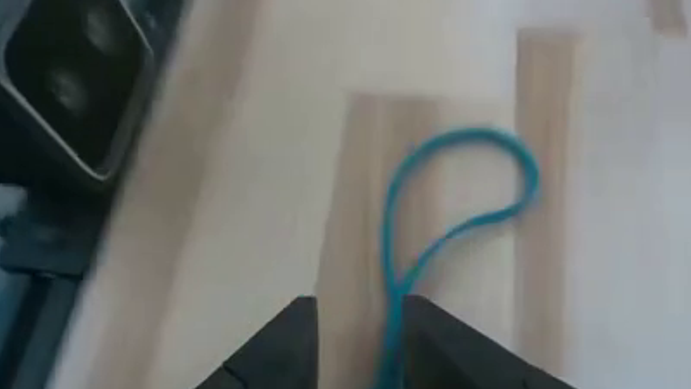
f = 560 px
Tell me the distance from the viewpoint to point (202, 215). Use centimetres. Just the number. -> 13.8
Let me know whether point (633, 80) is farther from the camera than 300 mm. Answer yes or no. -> no
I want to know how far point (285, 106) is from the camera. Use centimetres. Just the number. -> 15.4
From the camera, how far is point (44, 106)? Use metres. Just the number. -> 0.112
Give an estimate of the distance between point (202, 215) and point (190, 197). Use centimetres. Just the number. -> 0.6
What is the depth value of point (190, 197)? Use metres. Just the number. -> 0.141
